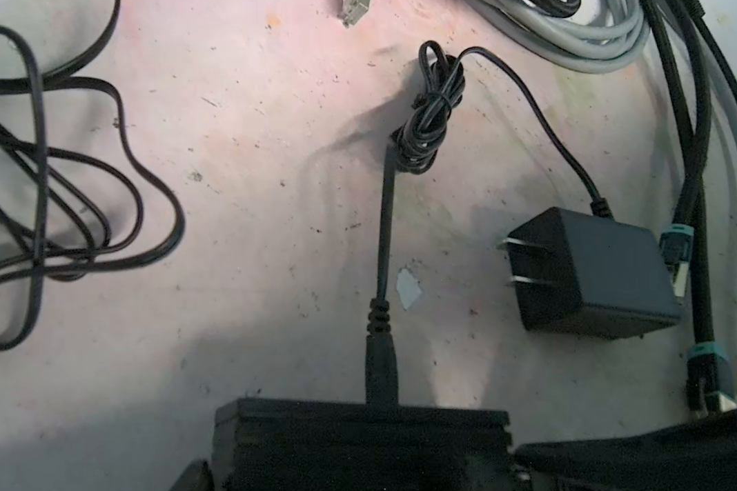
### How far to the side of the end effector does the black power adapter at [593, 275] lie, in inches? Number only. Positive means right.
3.4

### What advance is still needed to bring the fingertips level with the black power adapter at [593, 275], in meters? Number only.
0.064

